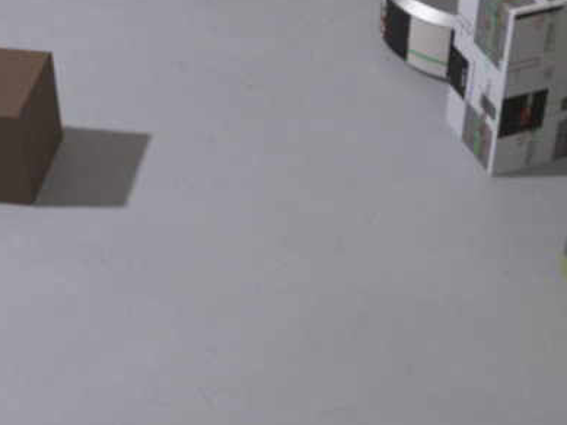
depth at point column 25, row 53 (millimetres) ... 487
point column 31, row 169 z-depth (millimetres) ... 477
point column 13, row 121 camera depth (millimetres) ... 457
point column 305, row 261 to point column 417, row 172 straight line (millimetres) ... 71
